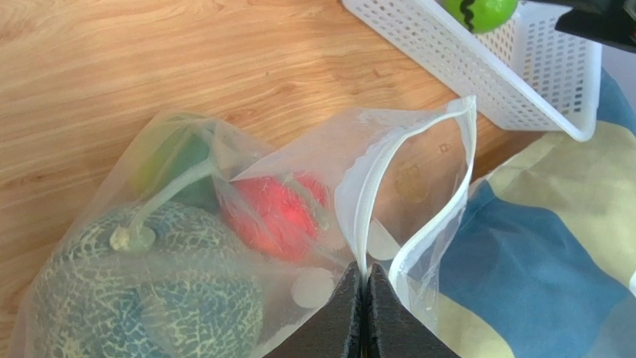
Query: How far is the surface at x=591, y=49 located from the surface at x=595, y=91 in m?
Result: The distance from the surface at x=591, y=49 to the surface at x=595, y=91 is 0.06 m.
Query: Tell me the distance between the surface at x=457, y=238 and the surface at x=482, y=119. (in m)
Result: In the real scene, the surface at x=457, y=238 and the surface at x=482, y=119 are separated by 0.23 m, point to point.
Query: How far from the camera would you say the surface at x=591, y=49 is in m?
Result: The surface at x=591, y=49 has a depth from the camera of 0.59 m.
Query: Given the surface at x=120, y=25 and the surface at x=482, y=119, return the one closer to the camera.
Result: In the depth comparison of the surface at x=120, y=25 and the surface at x=482, y=119, the closer one is the surface at x=120, y=25.
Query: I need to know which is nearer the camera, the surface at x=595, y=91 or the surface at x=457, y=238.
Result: Between the surface at x=595, y=91 and the surface at x=457, y=238, the one that comes first in depth is the surface at x=457, y=238.
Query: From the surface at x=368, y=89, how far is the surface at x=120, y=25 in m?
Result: The straight-line distance between the surface at x=368, y=89 and the surface at x=120, y=25 is 0.23 m.
